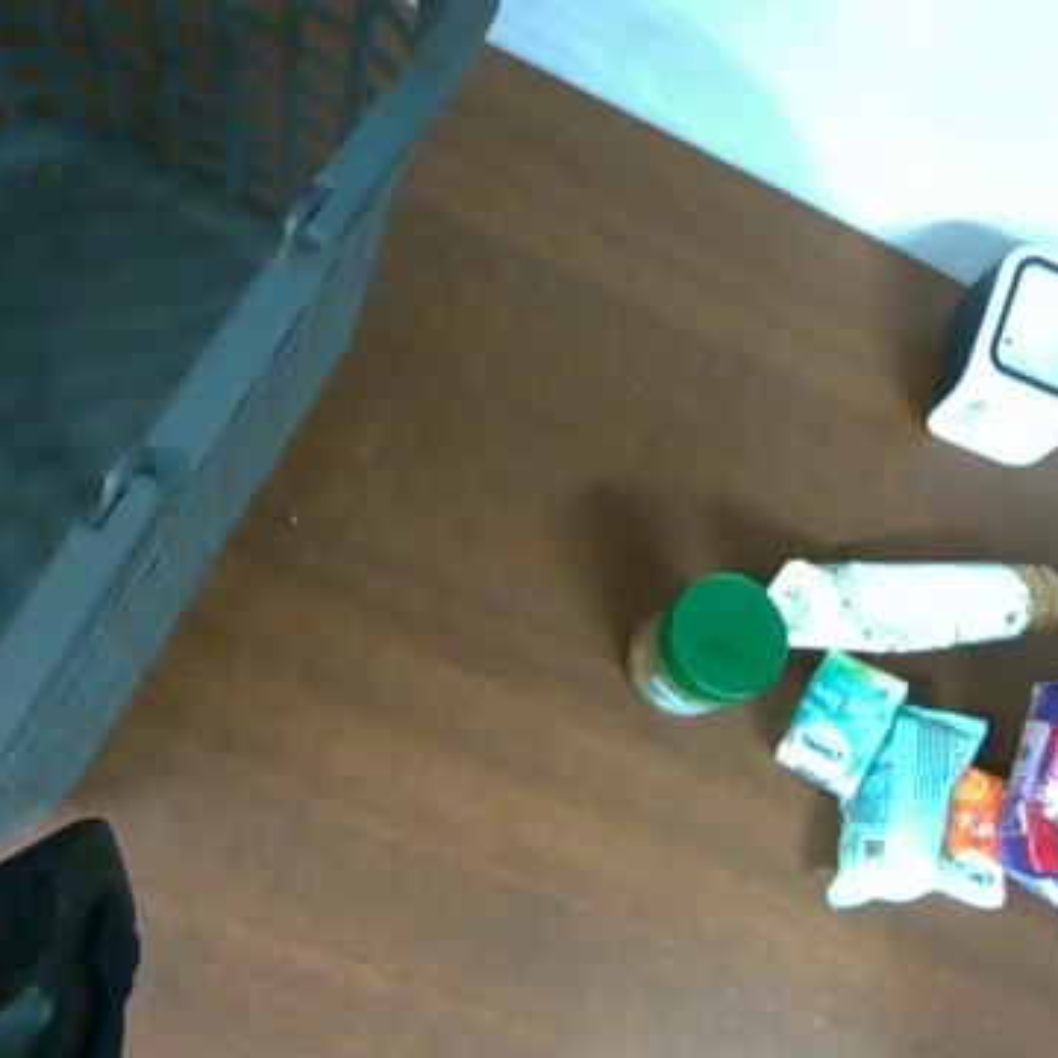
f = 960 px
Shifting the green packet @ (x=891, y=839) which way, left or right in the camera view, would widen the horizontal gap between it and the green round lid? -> right
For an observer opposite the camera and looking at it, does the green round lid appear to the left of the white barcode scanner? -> no
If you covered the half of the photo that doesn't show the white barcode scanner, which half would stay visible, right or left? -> right
